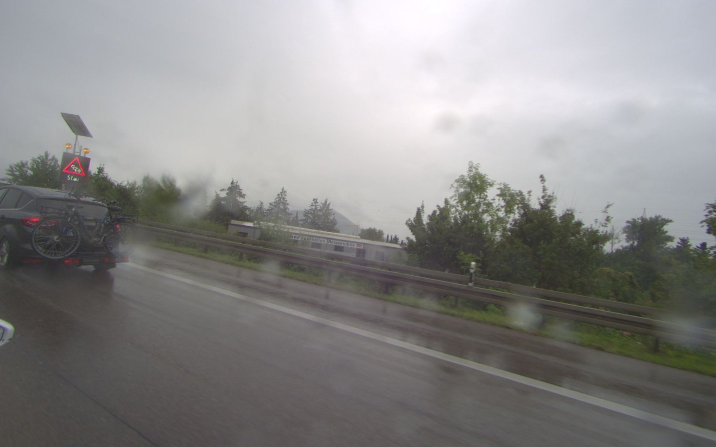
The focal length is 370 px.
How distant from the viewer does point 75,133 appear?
78.3 feet

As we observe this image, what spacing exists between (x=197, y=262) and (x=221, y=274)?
2310mm

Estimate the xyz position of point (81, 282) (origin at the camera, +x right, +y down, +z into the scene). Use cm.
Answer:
(-457, 78, 604)

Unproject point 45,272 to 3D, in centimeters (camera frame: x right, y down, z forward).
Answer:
(-510, 61, 598)

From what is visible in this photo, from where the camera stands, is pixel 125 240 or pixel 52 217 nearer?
pixel 52 217

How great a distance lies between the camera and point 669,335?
6.94 meters

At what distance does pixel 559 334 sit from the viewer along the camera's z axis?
7.76 meters

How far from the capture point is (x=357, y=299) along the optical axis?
8.98 m

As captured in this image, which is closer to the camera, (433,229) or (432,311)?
(432,311)

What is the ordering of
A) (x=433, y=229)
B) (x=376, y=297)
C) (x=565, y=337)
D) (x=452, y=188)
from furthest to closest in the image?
(x=433, y=229), (x=452, y=188), (x=376, y=297), (x=565, y=337)

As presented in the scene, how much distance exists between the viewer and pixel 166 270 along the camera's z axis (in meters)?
7.15

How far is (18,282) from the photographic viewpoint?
19.2ft

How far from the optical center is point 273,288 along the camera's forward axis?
878 cm

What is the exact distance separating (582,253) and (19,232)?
51.0 ft

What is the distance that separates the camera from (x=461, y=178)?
17.7 m

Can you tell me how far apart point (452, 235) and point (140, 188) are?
31817 millimetres

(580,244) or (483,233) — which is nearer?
(580,244)

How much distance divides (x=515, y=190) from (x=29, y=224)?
15680 mm

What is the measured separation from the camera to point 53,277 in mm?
6047

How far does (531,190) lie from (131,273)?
579 inches

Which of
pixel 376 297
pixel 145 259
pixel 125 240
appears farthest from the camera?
pixel 376 297

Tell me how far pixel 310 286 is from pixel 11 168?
41.4 m

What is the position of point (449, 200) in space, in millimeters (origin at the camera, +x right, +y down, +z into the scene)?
(4342, -1531, 17792)
